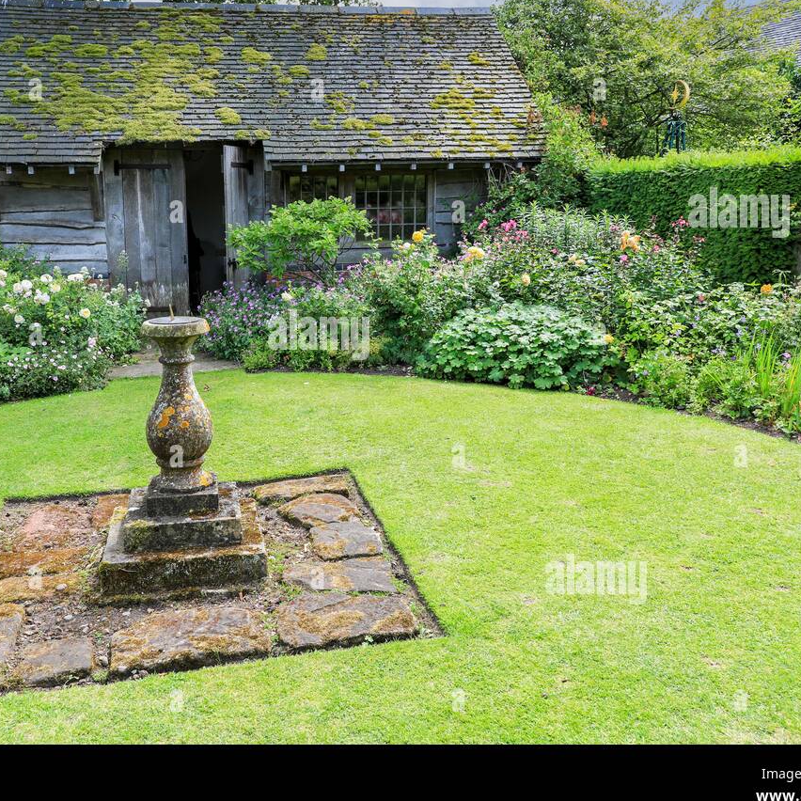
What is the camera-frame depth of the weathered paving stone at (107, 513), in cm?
556.6
